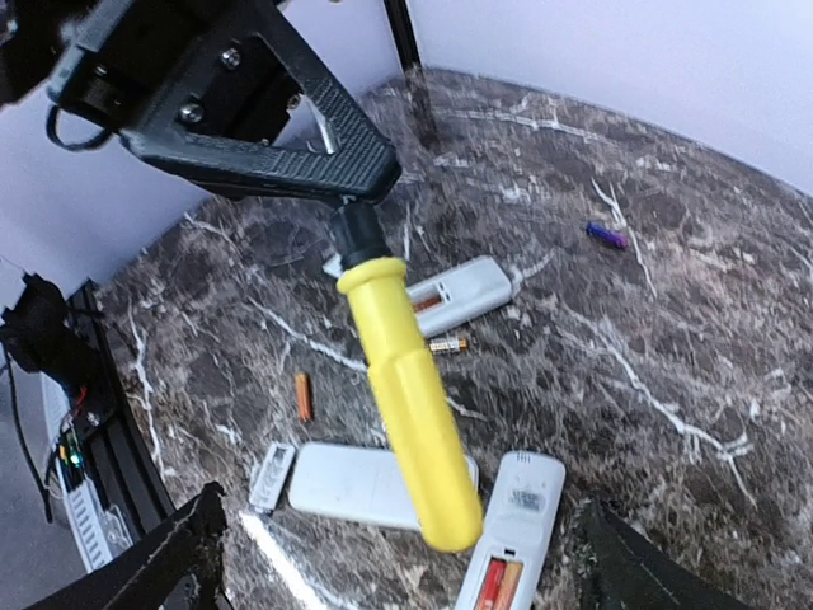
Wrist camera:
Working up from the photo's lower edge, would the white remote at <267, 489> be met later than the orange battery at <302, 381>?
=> No
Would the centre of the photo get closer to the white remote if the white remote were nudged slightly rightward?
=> Yes
